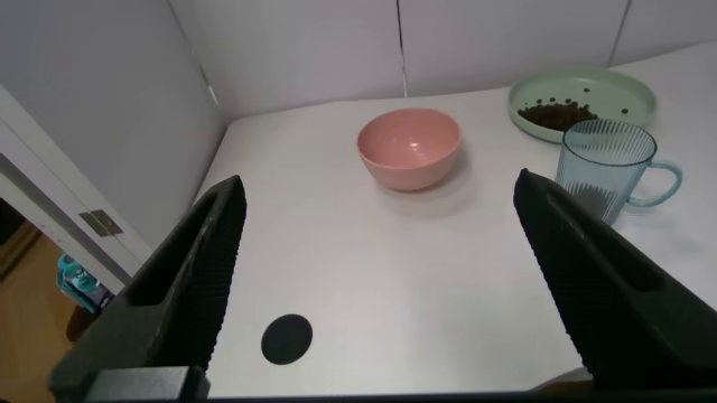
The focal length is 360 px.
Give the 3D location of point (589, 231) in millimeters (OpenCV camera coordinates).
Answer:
(59, 8, 88)

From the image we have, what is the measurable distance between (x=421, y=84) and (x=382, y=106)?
0.315 ft

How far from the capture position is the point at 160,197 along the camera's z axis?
1.742 ft

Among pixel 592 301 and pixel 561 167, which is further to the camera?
pixel 561 167

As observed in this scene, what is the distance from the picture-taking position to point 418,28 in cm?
66.5

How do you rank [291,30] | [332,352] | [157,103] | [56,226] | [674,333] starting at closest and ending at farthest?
[674,333], [332,352], [56,226], [157,103], [291,30]

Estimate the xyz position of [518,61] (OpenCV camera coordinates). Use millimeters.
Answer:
(322, -269, 695)

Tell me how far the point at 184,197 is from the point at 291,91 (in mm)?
317

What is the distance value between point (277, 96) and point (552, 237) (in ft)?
2.42

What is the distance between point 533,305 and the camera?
374 mm

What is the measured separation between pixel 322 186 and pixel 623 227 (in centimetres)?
40.1

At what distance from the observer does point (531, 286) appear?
0.39 meters

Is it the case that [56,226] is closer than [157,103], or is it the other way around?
[56,226]

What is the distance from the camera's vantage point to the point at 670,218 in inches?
16.49

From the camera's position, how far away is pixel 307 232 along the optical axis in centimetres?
50.8

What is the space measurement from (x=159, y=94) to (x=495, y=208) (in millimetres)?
530

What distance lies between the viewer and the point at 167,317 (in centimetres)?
7.1

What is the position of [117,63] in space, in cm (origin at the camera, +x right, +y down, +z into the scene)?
(-31.2, -18.2, 47.7)

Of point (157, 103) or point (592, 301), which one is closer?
point (592, 301)

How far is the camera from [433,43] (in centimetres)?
68.2

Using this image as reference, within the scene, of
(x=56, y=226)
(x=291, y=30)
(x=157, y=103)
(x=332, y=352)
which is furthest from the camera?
(x=291, y=30)

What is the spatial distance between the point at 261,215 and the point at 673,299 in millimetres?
521

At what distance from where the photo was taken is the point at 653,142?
0.37 meters
